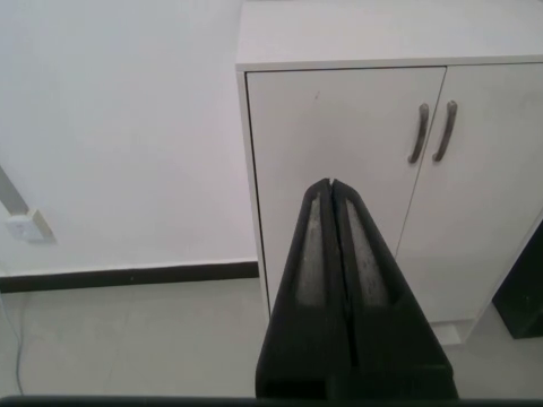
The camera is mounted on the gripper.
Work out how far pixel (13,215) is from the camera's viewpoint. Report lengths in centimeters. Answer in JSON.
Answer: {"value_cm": 88.1}
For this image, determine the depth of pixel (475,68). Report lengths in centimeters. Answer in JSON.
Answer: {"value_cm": 41.5}
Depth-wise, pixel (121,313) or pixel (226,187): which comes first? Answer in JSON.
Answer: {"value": "pixel (226,187)"}
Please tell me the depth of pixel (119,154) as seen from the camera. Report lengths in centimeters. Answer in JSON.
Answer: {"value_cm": 79.9}
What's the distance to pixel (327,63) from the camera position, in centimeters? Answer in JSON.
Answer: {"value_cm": 40.3}
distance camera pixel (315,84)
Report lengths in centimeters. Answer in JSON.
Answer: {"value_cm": 42.0}
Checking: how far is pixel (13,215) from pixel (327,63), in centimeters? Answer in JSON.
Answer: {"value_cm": 82.4}
